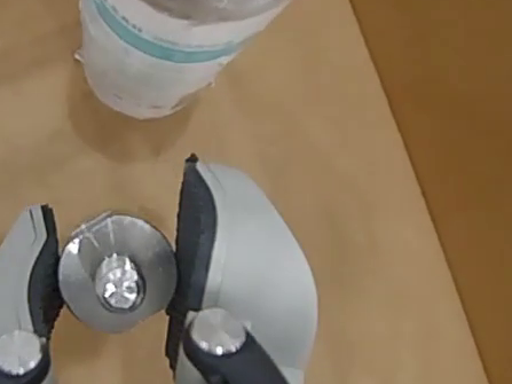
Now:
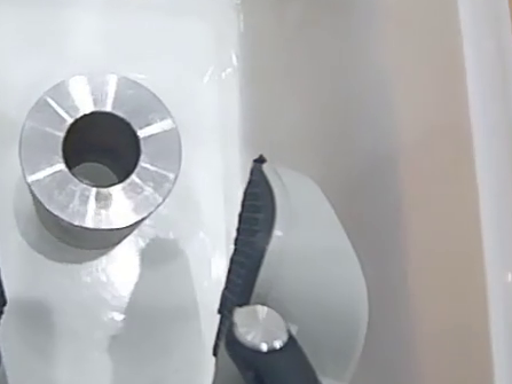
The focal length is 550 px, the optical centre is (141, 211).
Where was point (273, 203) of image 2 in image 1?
moved
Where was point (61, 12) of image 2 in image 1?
out of view
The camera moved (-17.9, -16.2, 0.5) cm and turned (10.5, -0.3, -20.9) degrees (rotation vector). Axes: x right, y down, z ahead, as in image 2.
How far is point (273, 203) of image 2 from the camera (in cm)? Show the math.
Match in image 1: it moved, so can't triangulate
Estimated depth ≈ 10.6 cm
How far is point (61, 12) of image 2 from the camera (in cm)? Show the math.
Match in image 1: out of view, so can't triangulate
Estimated depth ≈ 18.8 cm
